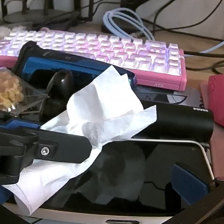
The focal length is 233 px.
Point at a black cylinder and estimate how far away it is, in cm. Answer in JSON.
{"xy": [179, 120], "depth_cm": 18.8}
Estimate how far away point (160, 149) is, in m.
0.180
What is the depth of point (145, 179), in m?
0.157
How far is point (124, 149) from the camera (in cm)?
18.1
